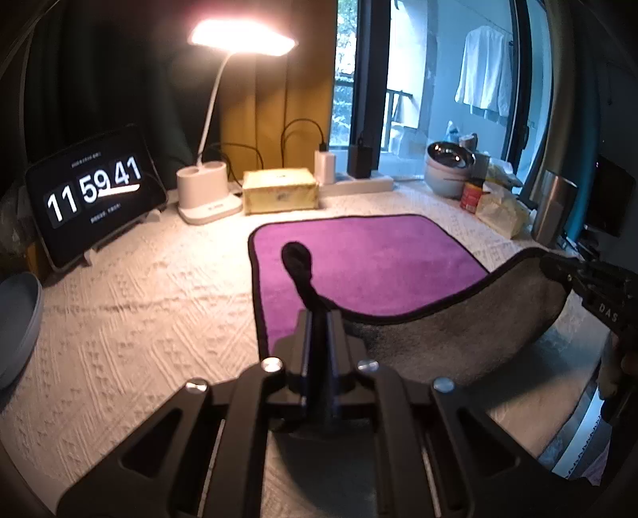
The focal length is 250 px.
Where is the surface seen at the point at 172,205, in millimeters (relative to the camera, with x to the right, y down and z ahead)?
(-278, -100, 402)

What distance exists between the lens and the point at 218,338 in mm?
188

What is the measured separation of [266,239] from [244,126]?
25.6 cm

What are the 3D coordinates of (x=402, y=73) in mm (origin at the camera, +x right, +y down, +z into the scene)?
(864, -1878, 1853)

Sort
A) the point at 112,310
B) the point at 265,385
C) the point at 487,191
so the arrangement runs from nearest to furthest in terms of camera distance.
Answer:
the point at 265,385
the point at 112,310
the point at 487,191

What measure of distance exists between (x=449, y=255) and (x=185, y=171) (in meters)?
0.436

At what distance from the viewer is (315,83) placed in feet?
1.251

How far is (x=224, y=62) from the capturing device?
0.799ft

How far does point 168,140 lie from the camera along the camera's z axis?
0.362m

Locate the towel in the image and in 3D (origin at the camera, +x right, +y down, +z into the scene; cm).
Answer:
(367, 255), at (6.1, -0.3, 29.4)

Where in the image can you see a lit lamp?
[243, 38]

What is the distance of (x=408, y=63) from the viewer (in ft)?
5.664

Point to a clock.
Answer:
(95, 191)

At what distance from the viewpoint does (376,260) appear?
0.940 feet

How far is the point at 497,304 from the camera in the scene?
0.156 m

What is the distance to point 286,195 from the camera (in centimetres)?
37.5

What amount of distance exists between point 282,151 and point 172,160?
229 millimetres

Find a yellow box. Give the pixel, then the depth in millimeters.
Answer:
(281, 191), 369 millimeters

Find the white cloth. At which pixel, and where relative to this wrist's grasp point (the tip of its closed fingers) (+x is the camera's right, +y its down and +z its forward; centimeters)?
(139,302), offset (-18.7, 1.2, 7.4)

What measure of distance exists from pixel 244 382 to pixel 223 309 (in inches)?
6.43

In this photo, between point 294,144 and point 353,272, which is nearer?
point 353,272

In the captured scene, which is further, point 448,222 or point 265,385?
point 448,222
